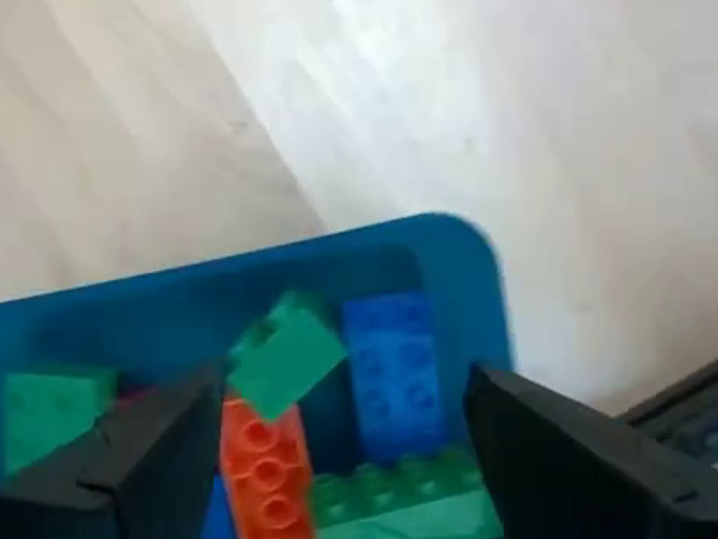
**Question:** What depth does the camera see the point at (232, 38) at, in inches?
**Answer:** About 8 inches from the camera.

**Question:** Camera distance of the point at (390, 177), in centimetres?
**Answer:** Roughly 22 centimetres.

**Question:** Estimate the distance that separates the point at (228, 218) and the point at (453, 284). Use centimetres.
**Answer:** Best guess: 9 centimetres.

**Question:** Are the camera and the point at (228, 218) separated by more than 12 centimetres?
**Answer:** yes

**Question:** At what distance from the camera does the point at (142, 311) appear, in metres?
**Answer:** Looks like 0.22 metres.

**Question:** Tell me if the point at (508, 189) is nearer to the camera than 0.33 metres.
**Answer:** yes

